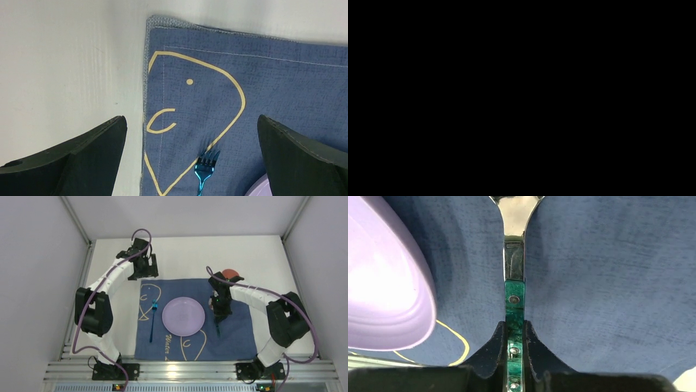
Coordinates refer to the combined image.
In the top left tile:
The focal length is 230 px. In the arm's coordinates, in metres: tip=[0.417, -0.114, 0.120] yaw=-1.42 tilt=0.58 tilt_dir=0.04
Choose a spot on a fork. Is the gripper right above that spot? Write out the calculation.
Fork: pixel (199, 186)
Going straight down, the gripper lands at: (185, 84)
Offset right in the image ~ 0.015 m
Offset up in the image ~ -0.137 m
Image right, in the arm's axes = (cos(yaw), sin(yaw)) = (cos(-1.42), sin(-1.42)) = (0.150, -0.989)
Image up, in the arm's axes = (-sin(yaw), cos(yaw)) = (0.989, 0.150)
Move = offset right * image right + offset up * image up = 0.015 * (0.150, -0.989) + (-0.137) * (0.989, 0.150) = (-0.133, -0.035) m
Target = tip + move = (0.417, -0.114) + (-0.133, -0.035) = (0.284, -0.149) m
Length of the move = sqrt((-0.133)**2 + (-0.035)**2) = 0.138 m
Lined up (within 0.02 m)? 0.138 >= 0.02, so no
